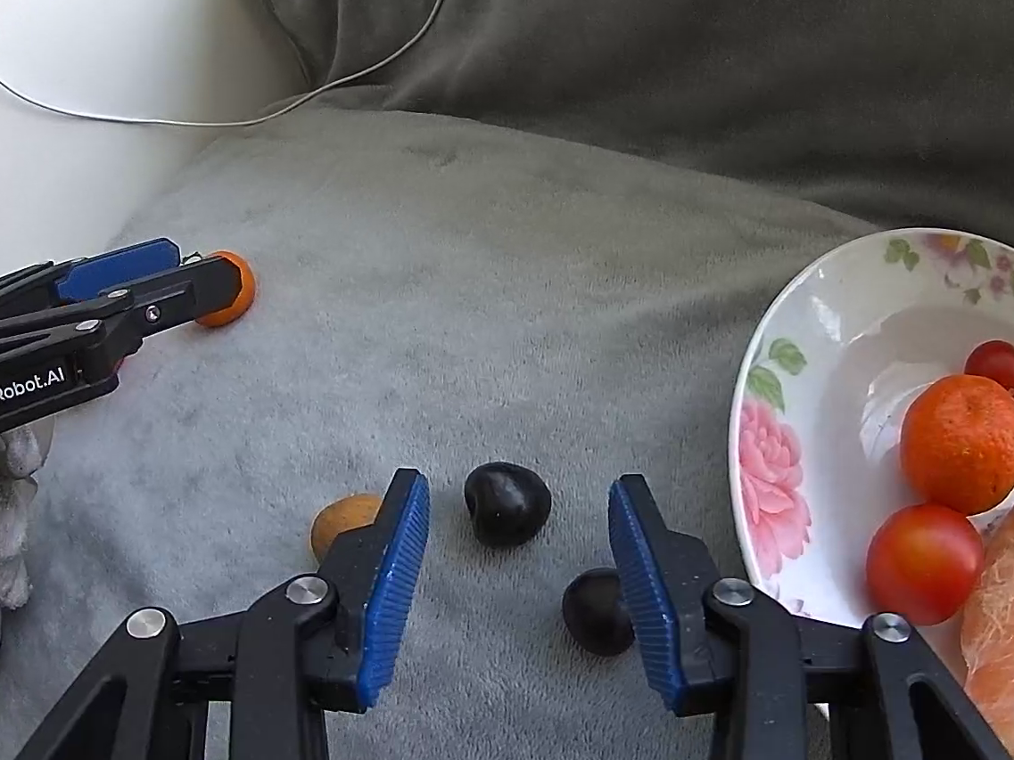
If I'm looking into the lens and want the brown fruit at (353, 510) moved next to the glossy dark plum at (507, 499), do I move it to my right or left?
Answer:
left
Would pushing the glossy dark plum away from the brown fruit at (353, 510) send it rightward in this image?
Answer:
yes
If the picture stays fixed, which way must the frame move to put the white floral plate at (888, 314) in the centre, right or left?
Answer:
right
